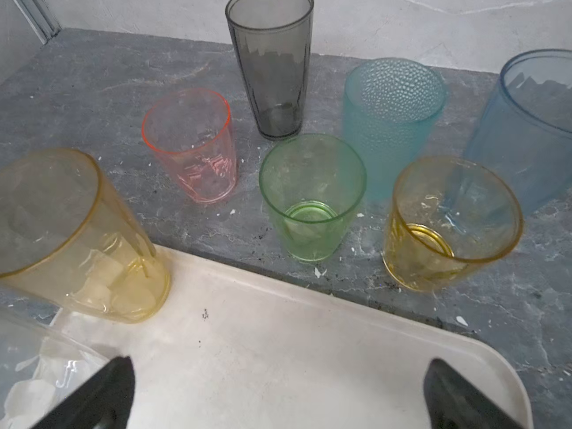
**Question:** At what distance from the camera does pixel [95, 77] appear? No need to be exact. Tell me briefly.
**Answer:** 0.47 m, roughly.

**Question:** Need depth of pixel [192, 5] from the camera. No need to be exact. Tell me briefly.
**Answer:** Close to 0.48 m.

**Question:** For this image, determine the depth of pixel [306, 356]. No need to be exact. Tell me briefly.
**Answer:** Approximately 0.25 m.

